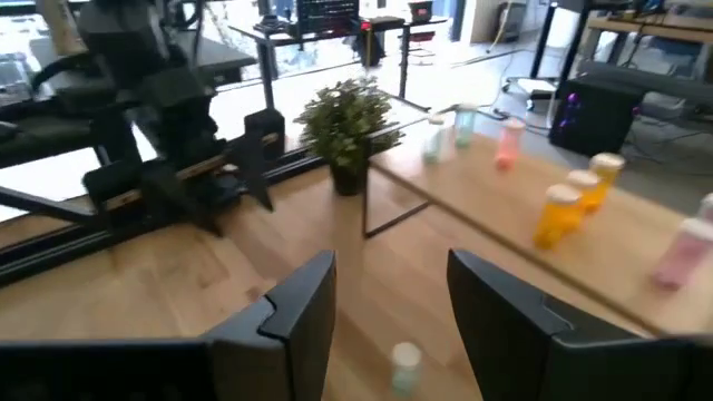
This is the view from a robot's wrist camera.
Q: Give the along-axis distance from the fingertip plane to the white cap near (563,194).
A: 8.5 inches.
Q: Distance from the end of the fingers to the pink white-capped medicine bottle near (689,248), please.
A: 12.8 inches.
Q: Tell me if the white cap near (563,194) is further right than the fingers.
A: Yes.
